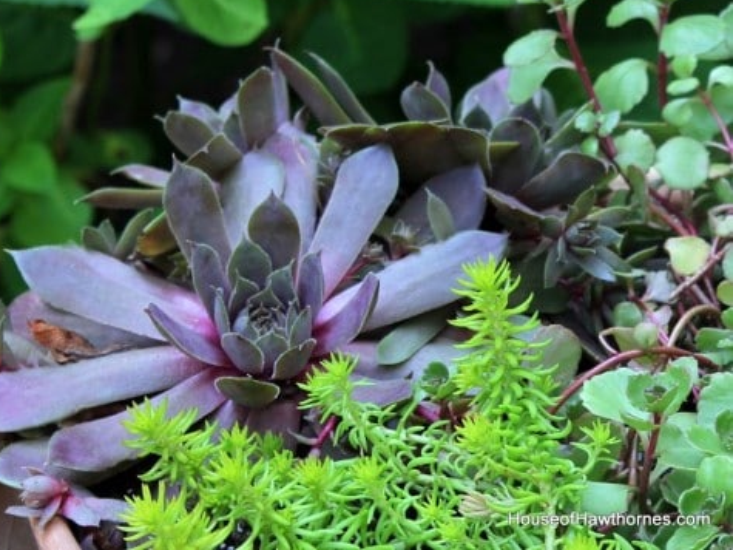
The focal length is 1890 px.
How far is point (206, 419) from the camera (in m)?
0.451
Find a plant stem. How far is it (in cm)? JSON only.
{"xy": [622, 360], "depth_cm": 45.2}
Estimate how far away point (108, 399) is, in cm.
45.2
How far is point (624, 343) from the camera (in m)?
0.457
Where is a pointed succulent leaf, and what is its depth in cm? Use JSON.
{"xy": [67, 390], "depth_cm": 45.3}
